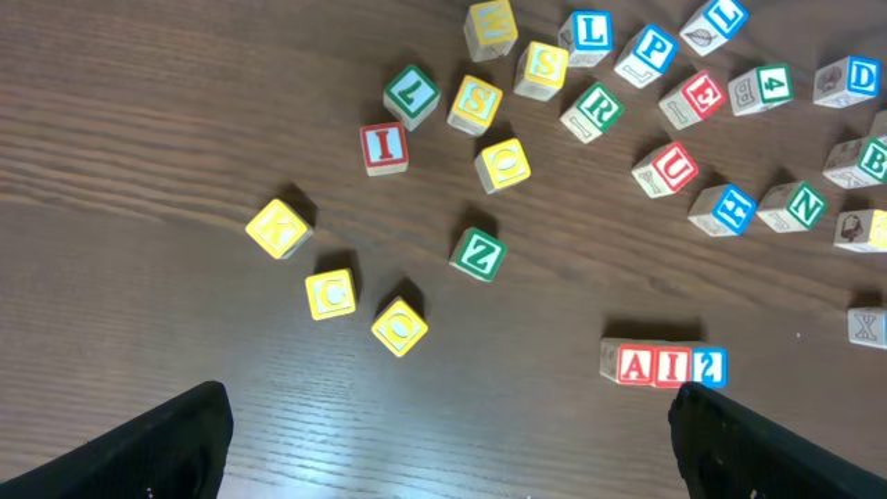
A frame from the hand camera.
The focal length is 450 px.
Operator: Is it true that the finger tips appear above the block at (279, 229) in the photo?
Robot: no
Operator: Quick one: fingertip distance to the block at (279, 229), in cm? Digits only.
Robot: 24.2
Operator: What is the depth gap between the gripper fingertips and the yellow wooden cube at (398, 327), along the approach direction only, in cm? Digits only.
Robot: 18.7
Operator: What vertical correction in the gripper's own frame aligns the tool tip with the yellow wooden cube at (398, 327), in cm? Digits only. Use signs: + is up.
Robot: -11.5
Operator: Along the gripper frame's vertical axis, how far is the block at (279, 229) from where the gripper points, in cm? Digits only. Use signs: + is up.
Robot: -4.9
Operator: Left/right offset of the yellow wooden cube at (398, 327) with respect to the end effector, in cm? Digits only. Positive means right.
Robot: -3.3
